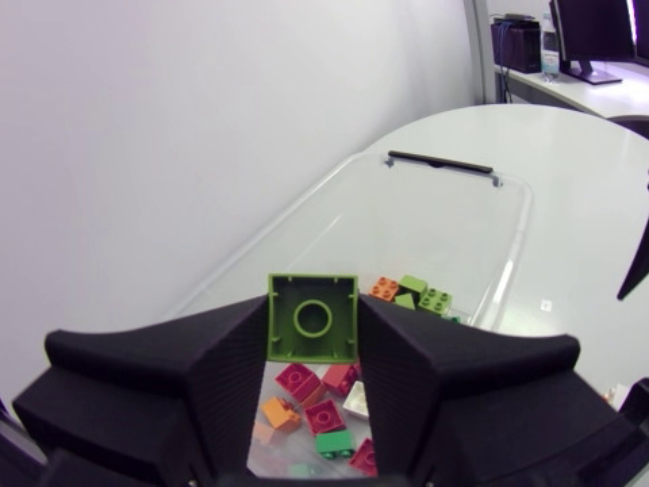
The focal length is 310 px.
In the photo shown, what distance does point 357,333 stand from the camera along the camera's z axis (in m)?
0.103

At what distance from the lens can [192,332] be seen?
6.1cm

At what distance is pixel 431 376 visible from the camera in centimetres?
4.5

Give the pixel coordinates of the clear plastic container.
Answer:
(467, 222)

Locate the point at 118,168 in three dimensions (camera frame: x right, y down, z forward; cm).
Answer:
(-27.4, -9.5, 33.2)

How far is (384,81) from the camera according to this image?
28.61 inches

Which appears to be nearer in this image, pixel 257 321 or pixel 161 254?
pixel 257 321

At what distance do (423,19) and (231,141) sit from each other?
85.5 centimetres

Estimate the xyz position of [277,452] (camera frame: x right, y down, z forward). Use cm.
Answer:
(-4.5, 21.8, 26.2)

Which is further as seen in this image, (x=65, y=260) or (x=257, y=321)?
(x=65, y=260)

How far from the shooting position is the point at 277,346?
10.8 cm

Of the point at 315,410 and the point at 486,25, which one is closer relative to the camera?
the point at 315,410

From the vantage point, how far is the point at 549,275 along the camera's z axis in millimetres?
329

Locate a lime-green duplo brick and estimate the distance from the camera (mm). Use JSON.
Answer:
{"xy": [313, 305], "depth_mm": 110}

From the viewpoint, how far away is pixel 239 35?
401 millimetres

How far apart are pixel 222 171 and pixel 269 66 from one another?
0.205 metres

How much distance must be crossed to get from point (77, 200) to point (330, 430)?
396 mm

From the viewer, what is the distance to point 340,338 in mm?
109

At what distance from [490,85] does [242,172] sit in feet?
2.558
